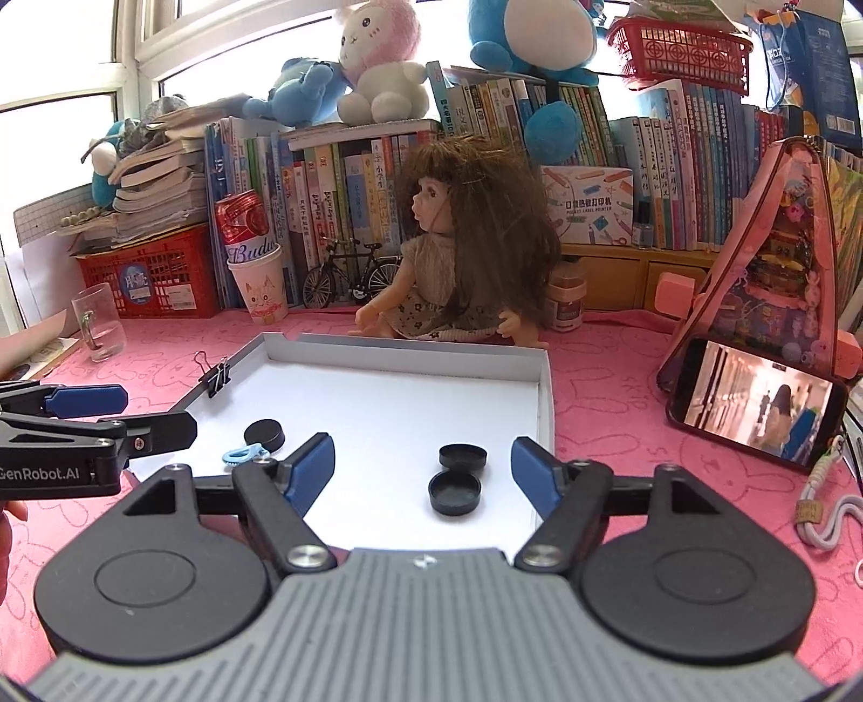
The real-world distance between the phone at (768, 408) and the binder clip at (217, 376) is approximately 48.8 centimeters.
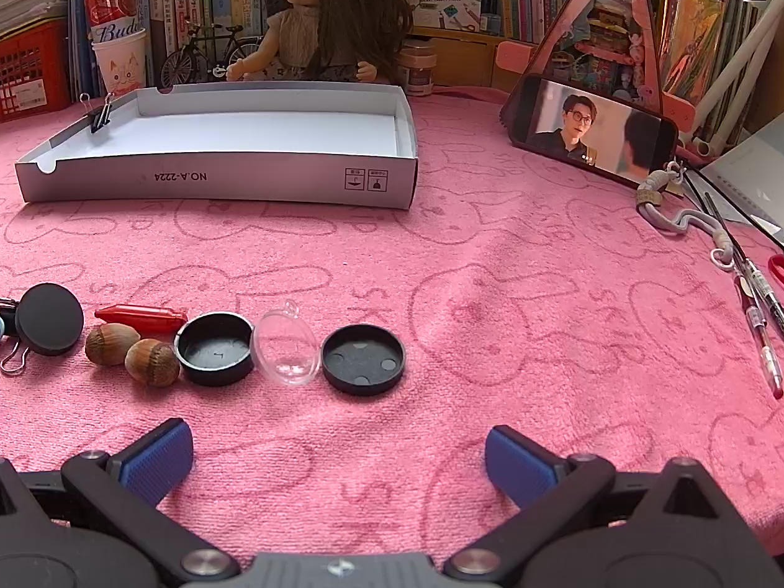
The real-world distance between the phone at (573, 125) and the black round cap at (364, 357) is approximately 35.2 centimeters.
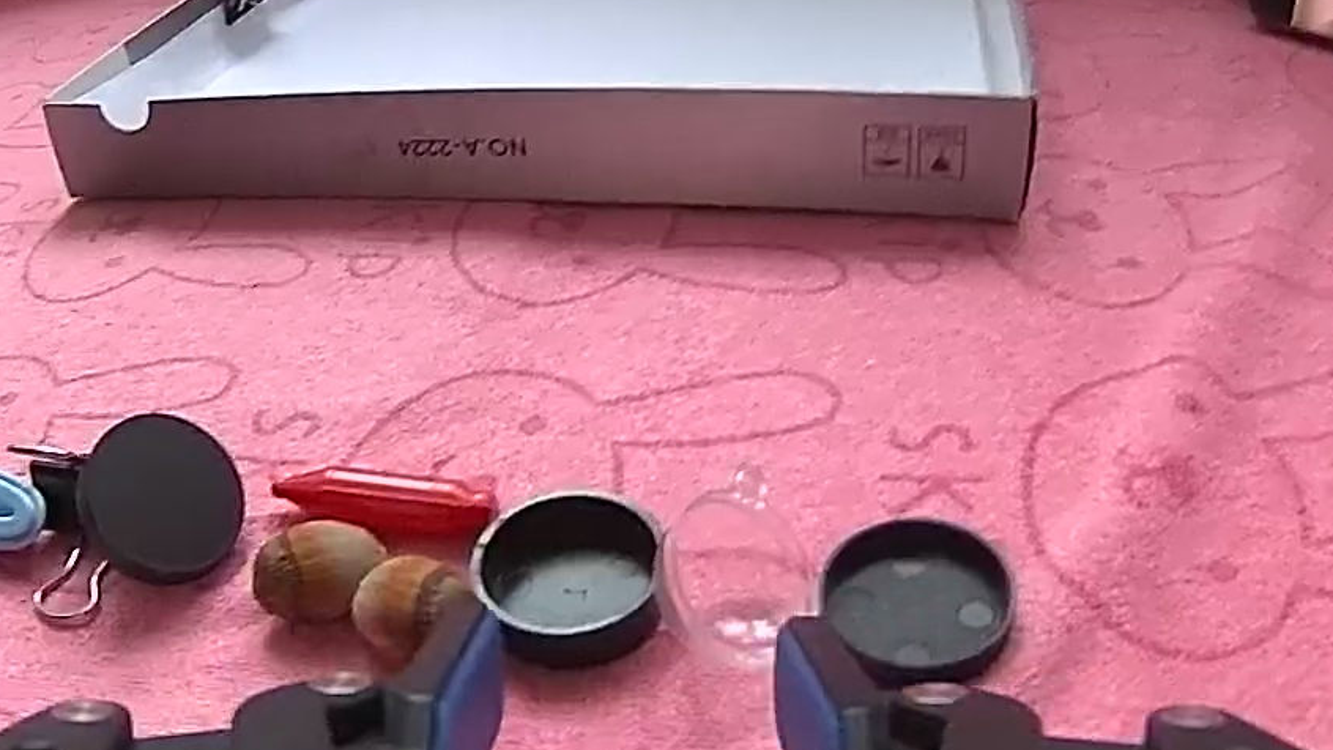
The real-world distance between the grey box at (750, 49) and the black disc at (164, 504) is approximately 27.2 centimeters.
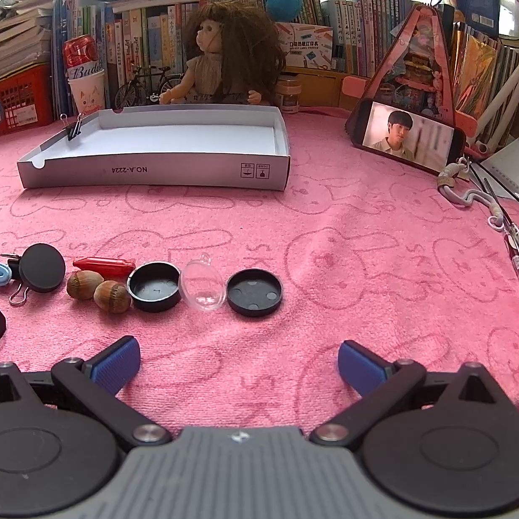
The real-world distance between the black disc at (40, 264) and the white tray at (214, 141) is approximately 28.7 centimeters.
